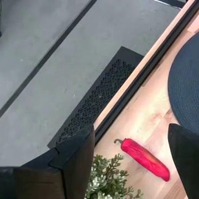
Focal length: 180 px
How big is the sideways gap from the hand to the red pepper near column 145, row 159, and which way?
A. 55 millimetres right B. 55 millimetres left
A. 55 millimetres right
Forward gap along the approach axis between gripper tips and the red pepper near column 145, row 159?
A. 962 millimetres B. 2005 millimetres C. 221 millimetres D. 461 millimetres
C. 221 millimetres
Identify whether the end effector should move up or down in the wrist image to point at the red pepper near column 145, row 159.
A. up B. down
B. down
